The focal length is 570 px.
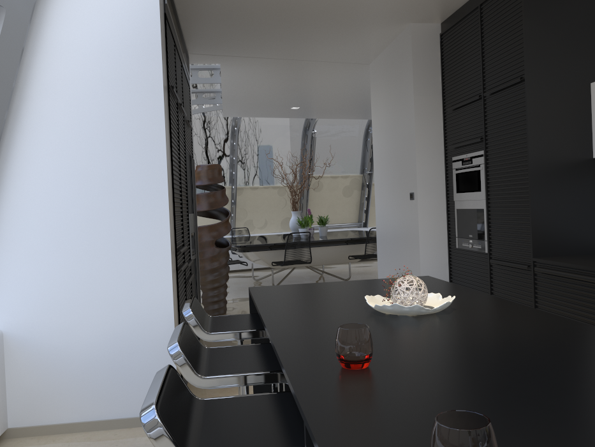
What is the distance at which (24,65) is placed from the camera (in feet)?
10.8

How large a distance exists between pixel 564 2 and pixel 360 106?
18.6 ft

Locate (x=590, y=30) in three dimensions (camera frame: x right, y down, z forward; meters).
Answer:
(2.01, -1.32, 3.86)

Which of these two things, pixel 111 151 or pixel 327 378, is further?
pixel 111 151

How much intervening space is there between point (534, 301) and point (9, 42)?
3.65 m

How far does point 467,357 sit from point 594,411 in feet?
1.39

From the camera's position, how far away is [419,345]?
1652mm

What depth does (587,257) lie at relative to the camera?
3.76 m

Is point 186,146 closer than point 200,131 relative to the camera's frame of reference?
Yes

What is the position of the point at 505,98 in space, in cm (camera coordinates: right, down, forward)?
(151, -91, 409)

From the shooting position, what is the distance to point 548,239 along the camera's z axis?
3849 mm

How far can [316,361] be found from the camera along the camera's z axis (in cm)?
152

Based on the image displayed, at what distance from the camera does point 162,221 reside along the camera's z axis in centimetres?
340

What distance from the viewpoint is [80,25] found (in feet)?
10.9

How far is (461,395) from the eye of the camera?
1212 mm

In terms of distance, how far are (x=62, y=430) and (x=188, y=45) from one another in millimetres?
3698

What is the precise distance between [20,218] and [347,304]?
82.1 inches

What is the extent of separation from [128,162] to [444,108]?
3.04 meters

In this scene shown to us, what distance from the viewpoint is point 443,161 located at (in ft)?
17.1

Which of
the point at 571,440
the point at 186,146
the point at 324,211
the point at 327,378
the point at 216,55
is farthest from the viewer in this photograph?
the point at 324,211

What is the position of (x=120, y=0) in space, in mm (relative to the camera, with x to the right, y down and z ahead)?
(-1046, -1316, 3338)

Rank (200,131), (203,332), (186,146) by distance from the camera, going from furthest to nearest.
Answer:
(200,131) > (186,146) > (203,332)

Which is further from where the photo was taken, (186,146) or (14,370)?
(186,146)
